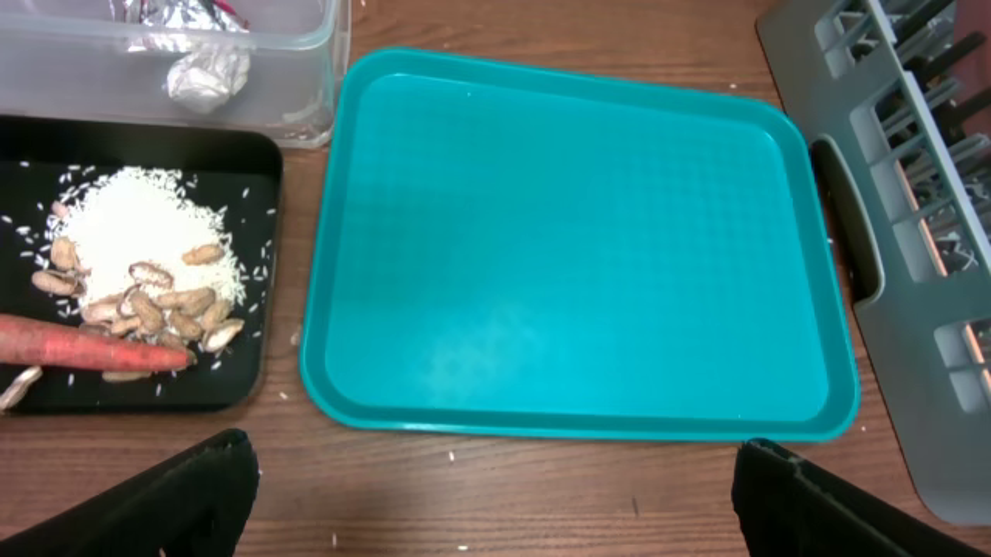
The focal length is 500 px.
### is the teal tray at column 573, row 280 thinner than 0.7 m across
Yes.

